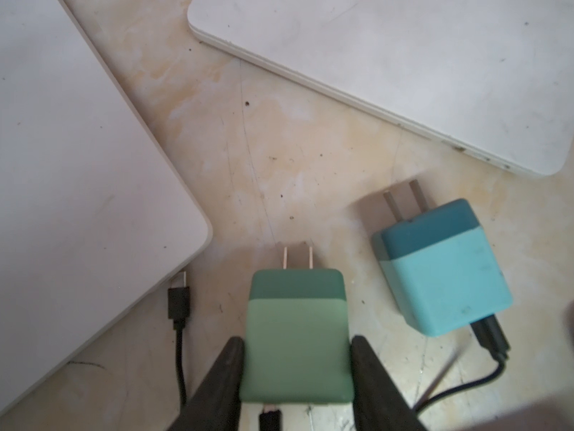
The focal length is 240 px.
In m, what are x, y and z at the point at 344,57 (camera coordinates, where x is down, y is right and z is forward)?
(-0.079, 0.031, 0.128)

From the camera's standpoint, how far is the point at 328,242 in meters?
0.129

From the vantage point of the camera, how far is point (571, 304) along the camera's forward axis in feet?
0.383

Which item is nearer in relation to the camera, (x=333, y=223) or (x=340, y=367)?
(x=340, y=367)

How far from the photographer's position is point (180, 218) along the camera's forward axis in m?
0.122

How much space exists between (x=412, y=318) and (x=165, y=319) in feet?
0.399

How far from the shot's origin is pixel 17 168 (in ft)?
0.432

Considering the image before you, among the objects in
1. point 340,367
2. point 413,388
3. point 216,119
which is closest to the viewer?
point 340,367

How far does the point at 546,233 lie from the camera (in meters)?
0.122

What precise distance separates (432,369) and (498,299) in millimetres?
47

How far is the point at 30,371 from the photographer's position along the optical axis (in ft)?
0.388

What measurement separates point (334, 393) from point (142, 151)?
13.4cm

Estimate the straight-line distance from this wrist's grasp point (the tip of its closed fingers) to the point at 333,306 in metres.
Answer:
0.022

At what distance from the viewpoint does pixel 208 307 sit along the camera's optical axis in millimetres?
129

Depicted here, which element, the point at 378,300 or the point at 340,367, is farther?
the point at 378,300

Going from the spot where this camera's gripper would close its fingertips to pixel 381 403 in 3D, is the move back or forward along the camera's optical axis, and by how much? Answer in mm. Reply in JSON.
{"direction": "back", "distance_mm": 31}

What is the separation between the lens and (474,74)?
121 mm

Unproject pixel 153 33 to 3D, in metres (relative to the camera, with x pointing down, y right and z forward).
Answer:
(-0.107, -0.084, 0.153)

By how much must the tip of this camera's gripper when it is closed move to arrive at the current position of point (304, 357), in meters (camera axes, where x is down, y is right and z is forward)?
(-0.002, 0.003, -0.009)

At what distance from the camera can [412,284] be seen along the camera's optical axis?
0.328 feet

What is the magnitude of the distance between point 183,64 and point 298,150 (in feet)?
0.288

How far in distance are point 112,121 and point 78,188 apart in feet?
0.120

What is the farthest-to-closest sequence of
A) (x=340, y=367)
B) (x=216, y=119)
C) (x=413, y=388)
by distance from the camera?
(x=216, y=119) > (x=413, y=388) > (x=340, y=367)

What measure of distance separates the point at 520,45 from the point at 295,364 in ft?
0.595

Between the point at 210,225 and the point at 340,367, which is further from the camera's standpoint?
the point at 210,225

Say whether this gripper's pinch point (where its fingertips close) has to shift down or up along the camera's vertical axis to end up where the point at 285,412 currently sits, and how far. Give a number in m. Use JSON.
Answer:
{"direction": "down", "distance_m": 0.041}

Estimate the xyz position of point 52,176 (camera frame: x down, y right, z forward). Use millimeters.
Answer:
(-19, -122, 129)
